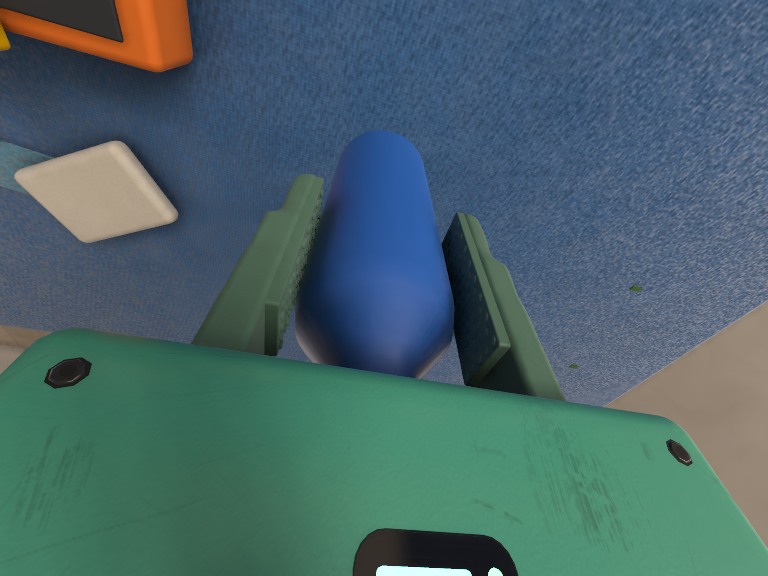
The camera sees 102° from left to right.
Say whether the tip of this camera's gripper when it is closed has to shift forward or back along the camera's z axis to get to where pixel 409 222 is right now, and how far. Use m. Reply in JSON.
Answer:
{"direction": "back", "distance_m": 0.031}

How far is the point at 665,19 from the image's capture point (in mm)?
250

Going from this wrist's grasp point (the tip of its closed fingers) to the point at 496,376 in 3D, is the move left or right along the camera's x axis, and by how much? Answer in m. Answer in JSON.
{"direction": "right", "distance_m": 0.030}

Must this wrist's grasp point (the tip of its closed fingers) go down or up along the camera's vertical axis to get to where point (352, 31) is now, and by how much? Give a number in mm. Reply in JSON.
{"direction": "up", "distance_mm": 174}

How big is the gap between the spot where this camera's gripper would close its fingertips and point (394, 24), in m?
0.210

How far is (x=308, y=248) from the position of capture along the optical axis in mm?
110

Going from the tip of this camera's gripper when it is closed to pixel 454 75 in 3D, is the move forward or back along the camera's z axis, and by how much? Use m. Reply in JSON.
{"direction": "forward", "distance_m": 0.135}

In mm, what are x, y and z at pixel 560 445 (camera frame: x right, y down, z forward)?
(28, 25, 50)

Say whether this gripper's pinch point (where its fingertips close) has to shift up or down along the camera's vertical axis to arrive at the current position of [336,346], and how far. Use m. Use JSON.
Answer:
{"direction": "down", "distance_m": 0.052}

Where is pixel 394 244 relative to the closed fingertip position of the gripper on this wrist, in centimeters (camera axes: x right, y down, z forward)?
(0.2, 2.3, -4.5)

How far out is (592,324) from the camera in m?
0.498

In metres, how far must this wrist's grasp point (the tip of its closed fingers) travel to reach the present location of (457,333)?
0.067

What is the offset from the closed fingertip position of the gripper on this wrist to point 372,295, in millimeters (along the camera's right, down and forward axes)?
(-4, 38, -56)

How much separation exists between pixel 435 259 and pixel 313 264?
0.132 ft

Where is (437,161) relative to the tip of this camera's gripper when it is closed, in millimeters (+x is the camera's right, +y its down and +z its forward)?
(55, -96, 185)

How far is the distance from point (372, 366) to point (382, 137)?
0.449 feet

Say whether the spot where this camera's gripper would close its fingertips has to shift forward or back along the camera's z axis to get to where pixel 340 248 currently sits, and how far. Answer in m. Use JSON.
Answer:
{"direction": "back", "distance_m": 0.044}

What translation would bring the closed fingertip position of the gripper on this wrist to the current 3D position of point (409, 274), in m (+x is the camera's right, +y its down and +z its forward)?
(0.006, 0.032, -0.051)

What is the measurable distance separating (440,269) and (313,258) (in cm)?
4.3

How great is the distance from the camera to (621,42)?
26.0 cm
